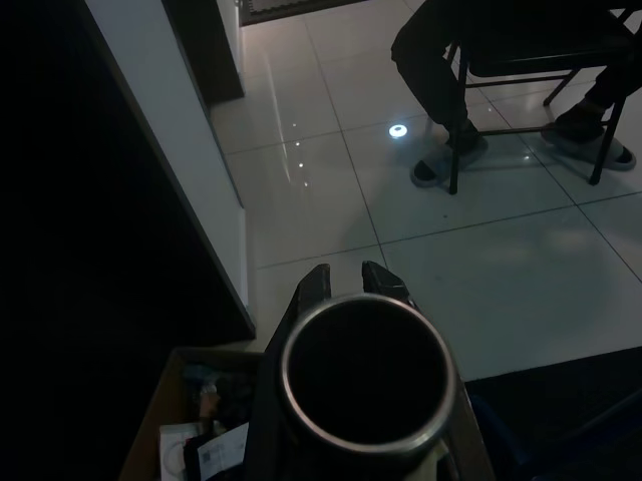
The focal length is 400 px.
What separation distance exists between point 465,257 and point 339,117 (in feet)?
1.922

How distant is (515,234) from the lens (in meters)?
0.891

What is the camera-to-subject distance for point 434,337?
0.058 m

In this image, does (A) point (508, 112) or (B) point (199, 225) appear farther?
(A) point (508, 112)

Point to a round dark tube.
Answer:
(363,374)

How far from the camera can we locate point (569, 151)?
993 mm

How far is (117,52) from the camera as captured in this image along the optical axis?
364mm

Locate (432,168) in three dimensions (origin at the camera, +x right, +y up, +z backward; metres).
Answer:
(0.281, 0.179, -0.997)

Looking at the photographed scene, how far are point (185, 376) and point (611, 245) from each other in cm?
89.3

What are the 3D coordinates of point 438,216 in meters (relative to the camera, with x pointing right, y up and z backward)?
(0.278, 0.056, -0.939)

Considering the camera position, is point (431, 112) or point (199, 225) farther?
point (431, 112)

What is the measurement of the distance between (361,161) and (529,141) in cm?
44.5

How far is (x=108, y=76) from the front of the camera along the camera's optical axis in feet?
1.134

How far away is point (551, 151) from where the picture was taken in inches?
40.18

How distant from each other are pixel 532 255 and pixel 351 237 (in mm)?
393

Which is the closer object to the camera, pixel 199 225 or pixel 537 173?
pixel 199 225

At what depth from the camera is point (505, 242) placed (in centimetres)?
88.4

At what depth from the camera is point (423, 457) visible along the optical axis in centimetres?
5.6
